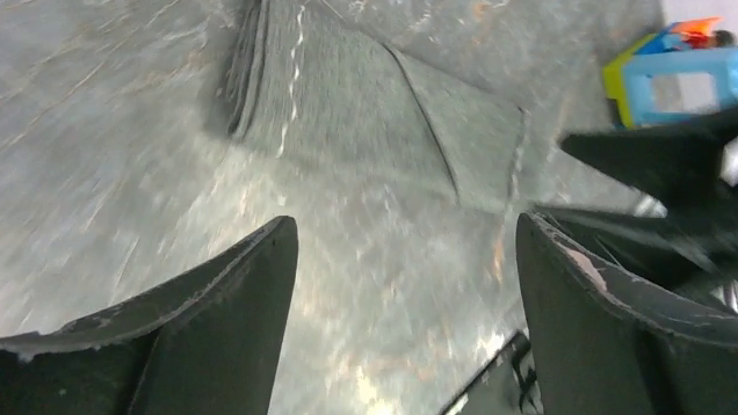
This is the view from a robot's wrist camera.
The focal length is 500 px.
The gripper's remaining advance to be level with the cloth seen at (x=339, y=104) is 5 inches.
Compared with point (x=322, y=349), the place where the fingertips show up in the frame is higher.
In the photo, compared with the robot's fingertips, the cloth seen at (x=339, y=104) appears higher.
